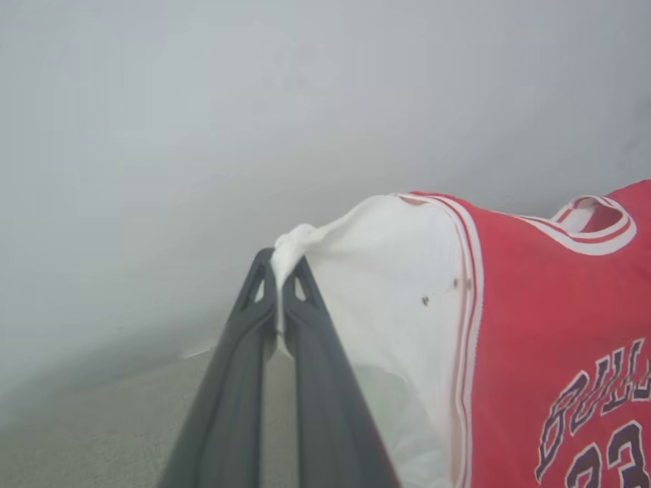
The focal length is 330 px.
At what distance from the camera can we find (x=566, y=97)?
1.562 feet

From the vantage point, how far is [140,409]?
351 mm

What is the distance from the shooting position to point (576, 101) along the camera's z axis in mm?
488

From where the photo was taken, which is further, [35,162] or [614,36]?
[614,36]

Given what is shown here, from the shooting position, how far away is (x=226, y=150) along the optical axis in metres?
0.36

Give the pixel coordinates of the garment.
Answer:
(574, 305)

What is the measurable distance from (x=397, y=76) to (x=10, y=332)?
609 millimetres

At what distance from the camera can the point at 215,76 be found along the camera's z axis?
31.3cm

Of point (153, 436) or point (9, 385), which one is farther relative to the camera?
point (9, 385)

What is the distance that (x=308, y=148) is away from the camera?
0.39 m

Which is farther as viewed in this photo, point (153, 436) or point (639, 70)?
point (639, 70)

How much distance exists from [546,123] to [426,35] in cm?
25.3

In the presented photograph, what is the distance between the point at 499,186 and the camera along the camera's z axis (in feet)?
1.77

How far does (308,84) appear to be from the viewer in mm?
349

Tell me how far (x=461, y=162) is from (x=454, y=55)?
0.15 m

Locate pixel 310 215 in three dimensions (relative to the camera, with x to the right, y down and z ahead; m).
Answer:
(-0.022, -0.039, 0.454)

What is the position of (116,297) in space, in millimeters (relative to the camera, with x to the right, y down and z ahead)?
(-290, 75, 435)

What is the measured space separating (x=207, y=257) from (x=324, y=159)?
0.673ft
